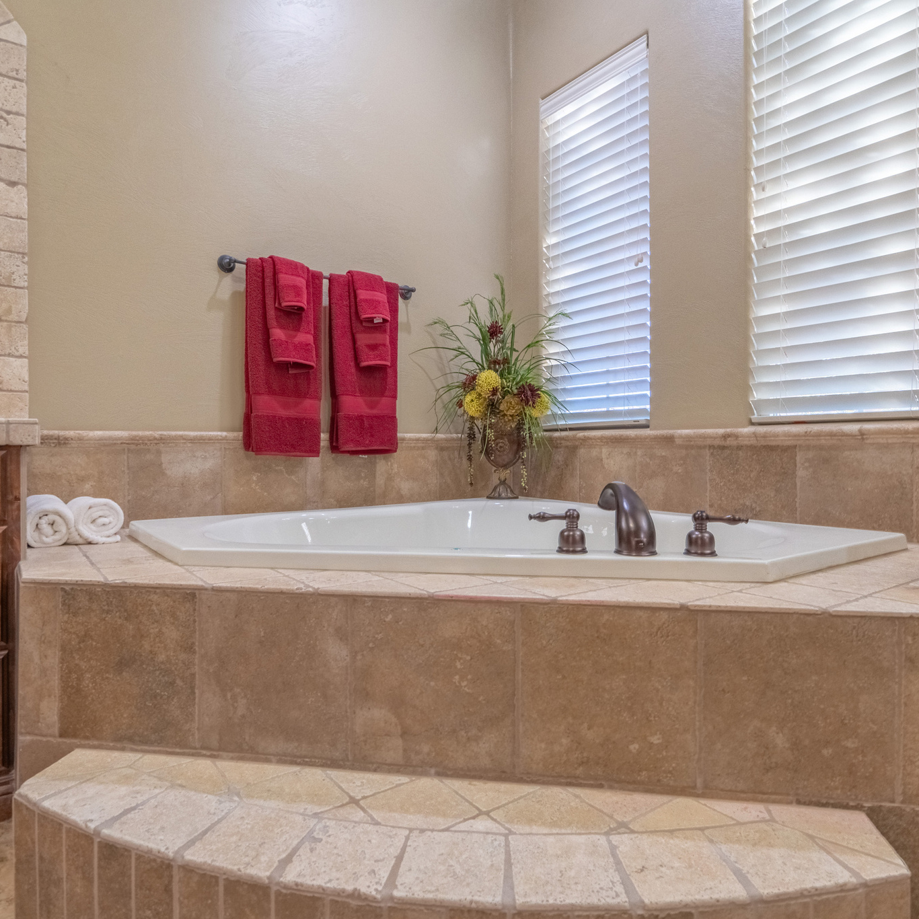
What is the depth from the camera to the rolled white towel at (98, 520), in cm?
183.8
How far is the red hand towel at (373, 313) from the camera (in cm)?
251.4
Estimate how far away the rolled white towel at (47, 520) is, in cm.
174.9
